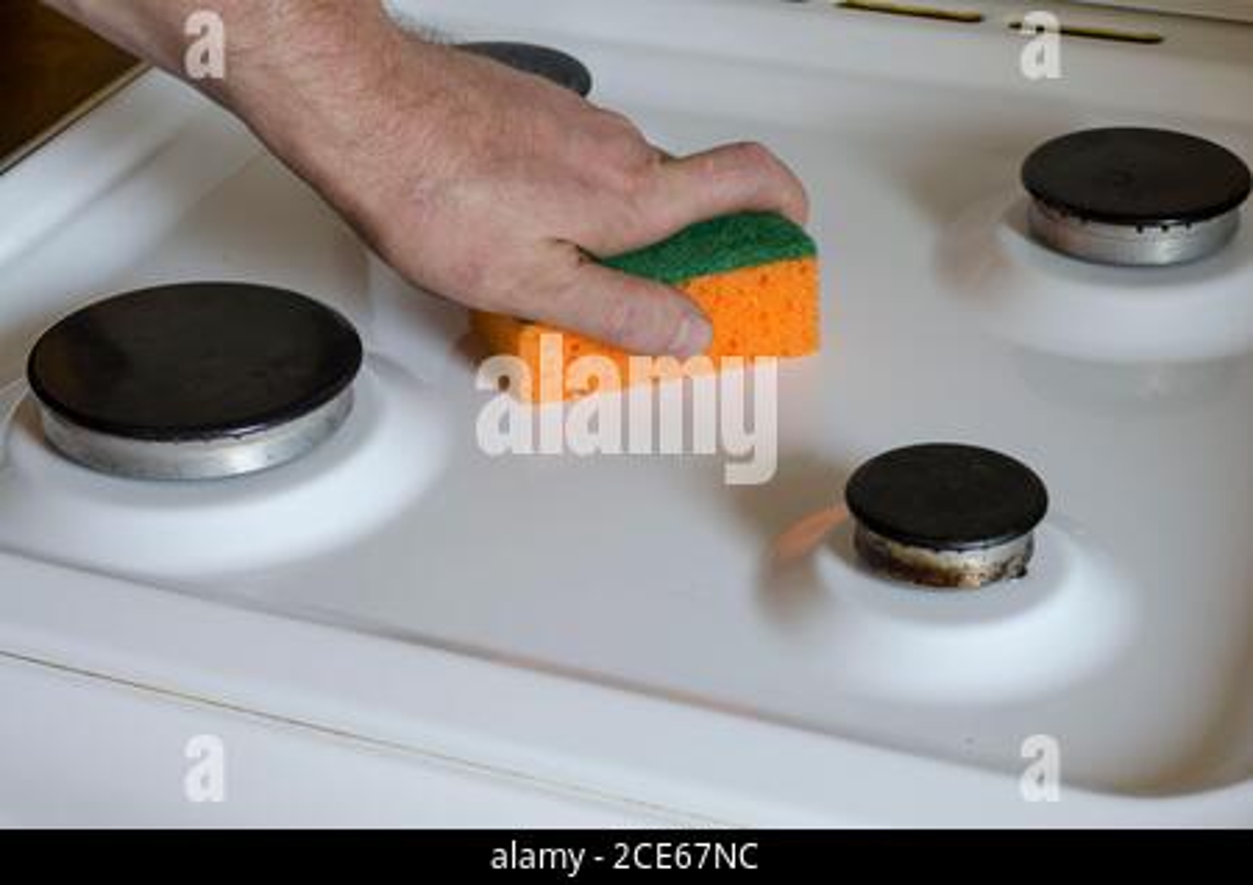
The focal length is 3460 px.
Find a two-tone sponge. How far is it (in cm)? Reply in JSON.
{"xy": [714, 276], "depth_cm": 99.3}
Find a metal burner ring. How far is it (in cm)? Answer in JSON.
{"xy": [1131, 237], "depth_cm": 101.9}
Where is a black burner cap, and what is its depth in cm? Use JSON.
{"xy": [193, 363], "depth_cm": 93.5}
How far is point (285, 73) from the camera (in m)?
0.951
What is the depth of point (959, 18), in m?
1.156
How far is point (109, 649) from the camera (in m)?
0.850
